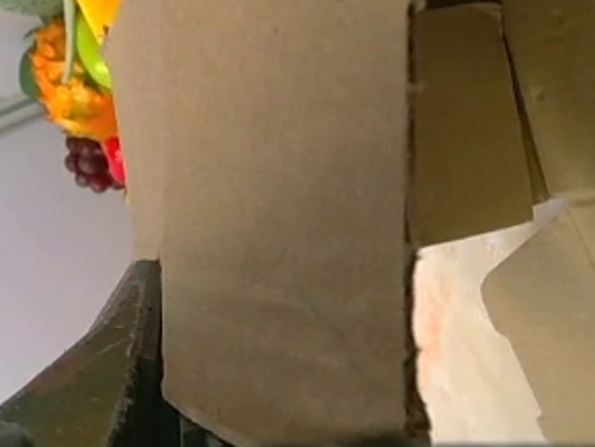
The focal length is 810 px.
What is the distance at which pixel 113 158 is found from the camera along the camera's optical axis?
2.273ft

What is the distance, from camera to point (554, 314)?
0.23 metres

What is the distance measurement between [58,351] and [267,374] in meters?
0.82

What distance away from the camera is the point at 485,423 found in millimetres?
358

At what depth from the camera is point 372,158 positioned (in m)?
0.06

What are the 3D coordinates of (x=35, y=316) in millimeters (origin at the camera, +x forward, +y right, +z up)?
(854, -284, -102)

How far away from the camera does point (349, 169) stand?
0.216 feet

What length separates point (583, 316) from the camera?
216 millimetres

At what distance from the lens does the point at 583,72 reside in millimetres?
183

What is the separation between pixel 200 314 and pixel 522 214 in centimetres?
13.7

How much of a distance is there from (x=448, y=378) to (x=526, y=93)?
202 mm

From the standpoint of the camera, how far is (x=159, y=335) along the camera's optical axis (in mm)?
105

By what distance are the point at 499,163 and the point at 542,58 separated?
2.7 centimetres

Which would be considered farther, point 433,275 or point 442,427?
point 442,427

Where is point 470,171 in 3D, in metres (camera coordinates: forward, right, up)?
(0.199, 0.041, 0.013)

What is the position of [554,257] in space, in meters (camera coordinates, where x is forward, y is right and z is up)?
(0.219, 0.066, -0.008)

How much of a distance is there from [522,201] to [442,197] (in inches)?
0.90

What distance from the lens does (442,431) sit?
0.42m

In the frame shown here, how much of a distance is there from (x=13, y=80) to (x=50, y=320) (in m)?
0.28
